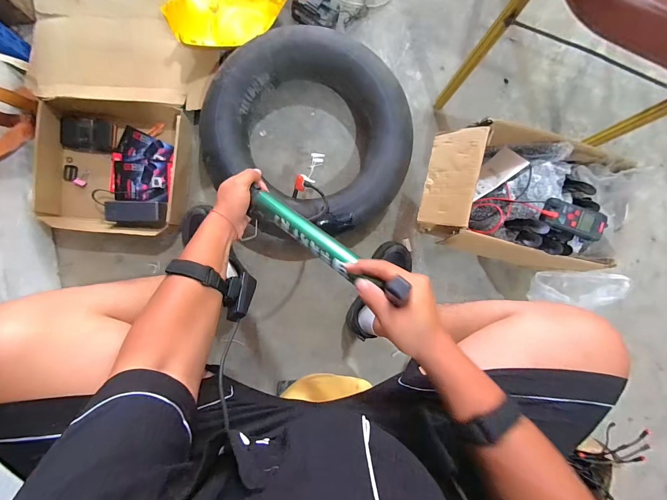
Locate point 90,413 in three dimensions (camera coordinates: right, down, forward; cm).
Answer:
(-20.9, 14.1, 25.7)

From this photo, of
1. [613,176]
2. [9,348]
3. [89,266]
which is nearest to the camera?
[9,348]

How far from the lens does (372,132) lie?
74.6 cm

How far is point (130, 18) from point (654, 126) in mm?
1434

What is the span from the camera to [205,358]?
38.0 cm

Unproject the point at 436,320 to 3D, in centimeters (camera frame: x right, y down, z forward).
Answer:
(11.7, 8.0, 34.7)

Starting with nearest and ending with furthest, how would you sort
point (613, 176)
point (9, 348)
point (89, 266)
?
point (9, 348) < point (613, 176) < point (89, 266)

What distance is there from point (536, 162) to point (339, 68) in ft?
1.566

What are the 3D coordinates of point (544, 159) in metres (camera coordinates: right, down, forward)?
(0.441, -0.189, 0.641)

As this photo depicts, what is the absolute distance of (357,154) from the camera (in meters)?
0.815

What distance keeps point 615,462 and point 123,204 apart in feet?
4.004

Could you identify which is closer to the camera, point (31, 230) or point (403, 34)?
point (31, 230)

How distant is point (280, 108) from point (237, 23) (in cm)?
25.8

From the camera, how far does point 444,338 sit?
34.2 centimetres

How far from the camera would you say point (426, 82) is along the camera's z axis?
0.847 m

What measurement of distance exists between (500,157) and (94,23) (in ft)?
3.265

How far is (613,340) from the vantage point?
0.391 m

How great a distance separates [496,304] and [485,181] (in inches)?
12.45

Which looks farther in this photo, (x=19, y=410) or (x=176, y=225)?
(x=176, y=225)

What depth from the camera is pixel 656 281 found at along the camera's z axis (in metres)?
0.907

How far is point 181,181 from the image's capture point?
738 mm

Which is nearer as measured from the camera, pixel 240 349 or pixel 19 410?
pixel 19 410

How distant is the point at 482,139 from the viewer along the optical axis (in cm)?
61.5
